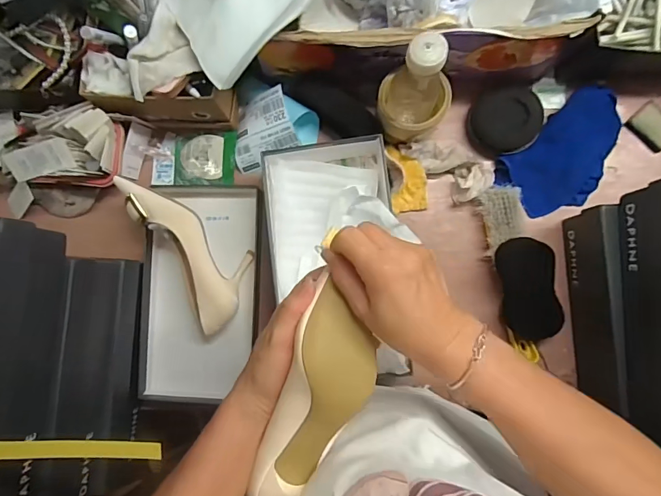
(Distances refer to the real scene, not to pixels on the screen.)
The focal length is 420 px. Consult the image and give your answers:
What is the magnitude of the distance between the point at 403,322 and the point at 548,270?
12.37 inches

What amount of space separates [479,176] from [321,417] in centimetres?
38.7

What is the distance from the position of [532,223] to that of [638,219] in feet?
0.45

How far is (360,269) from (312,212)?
0.28m

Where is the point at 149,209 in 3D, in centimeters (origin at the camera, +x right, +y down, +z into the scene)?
(-23.6, -5.0, 52.9)

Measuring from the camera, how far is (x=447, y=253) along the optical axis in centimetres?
59.4

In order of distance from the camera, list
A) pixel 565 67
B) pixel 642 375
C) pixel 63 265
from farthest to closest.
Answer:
pixel 565 67 > pixel 642 375 > pixel 63 265

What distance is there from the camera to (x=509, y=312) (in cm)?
57.1

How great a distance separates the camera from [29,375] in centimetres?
38.2

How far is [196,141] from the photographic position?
2.015 feet

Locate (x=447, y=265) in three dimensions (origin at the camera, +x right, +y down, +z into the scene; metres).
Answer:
(0.160, 0.025, 0.594)

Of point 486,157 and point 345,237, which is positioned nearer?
point 345,237

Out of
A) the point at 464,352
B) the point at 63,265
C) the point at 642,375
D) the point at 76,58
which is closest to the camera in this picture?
the point at 464,352

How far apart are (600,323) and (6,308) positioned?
636mm

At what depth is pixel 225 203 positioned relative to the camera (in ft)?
1.98

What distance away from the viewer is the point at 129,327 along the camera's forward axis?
545 mm

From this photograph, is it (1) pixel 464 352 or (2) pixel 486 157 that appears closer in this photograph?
(1) pixel 464 352

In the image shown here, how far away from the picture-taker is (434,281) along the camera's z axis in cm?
32.8

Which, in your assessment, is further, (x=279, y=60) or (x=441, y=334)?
(x=279, y=60)

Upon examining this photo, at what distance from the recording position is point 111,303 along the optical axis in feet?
1.68

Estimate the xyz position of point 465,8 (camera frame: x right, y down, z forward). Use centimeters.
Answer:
(14.8, -26.4, 47.6)

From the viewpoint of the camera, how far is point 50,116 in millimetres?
536

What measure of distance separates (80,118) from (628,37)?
70.5 centimetres
